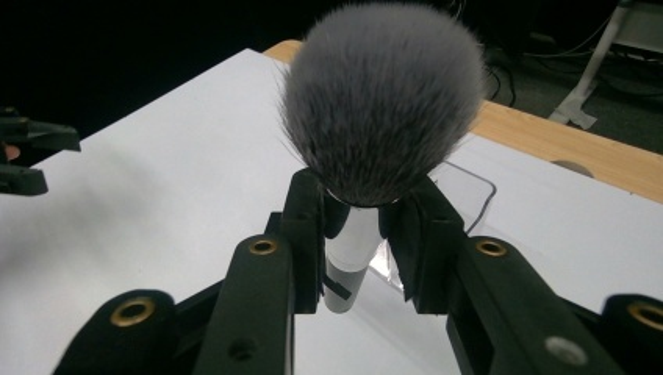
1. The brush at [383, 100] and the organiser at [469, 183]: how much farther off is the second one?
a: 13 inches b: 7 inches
b: 7 inches
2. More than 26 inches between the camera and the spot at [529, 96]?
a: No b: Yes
b: Yes
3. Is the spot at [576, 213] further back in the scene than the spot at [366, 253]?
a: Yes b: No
a: Yes
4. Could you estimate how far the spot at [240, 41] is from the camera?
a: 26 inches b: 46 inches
b: 46 inches
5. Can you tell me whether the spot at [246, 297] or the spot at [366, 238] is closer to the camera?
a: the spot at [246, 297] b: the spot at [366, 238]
a: the spot at [246, 297]
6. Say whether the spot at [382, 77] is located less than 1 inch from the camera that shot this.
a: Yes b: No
b: No
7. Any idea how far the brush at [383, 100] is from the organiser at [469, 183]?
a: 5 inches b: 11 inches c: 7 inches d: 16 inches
c: 7 inches
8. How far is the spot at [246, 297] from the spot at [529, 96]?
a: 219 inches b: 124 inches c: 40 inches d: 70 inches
d: 70 inches
